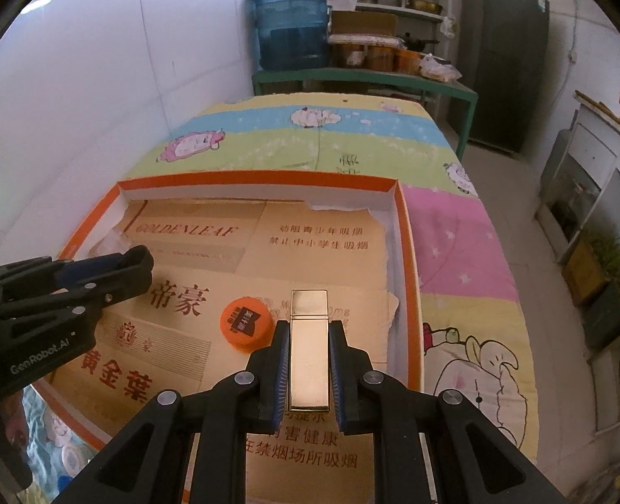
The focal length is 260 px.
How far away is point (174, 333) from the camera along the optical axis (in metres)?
0.143

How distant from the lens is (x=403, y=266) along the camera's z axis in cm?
15.0

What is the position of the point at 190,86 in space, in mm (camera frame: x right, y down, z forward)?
(-274, -383, 453)

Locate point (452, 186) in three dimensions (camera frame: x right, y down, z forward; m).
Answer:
(0.157, -0.074, 0.246)

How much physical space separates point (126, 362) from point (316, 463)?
0.443 feet

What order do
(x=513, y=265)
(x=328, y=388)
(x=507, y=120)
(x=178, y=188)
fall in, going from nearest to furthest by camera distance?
1. (x=328, y=388)
2. (x=178, y=188)
3. (x=513, y=265)
4. (x=507, y=120)

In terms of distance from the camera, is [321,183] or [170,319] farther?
[321,183]

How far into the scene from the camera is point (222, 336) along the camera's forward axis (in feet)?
0.467

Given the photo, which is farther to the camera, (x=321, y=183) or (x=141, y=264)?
(x=321, y=183)

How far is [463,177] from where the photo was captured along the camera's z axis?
0.261 meters

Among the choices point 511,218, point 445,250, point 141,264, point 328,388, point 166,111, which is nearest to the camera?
point 328,388

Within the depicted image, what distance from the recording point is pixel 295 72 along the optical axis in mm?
731

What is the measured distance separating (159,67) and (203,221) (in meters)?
0.411

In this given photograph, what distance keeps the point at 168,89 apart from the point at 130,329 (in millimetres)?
485

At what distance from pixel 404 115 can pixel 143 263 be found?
46.2 cm

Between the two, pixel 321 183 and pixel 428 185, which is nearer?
pixel 321 183

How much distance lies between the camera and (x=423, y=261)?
0.179 metres

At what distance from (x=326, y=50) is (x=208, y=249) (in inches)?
35.83

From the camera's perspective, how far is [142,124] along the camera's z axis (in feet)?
1.136

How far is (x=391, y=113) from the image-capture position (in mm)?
406

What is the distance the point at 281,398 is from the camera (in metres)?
0.074

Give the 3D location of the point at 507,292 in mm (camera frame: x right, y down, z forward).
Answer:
(155, 30, 154)

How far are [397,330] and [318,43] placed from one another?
964 millimetres
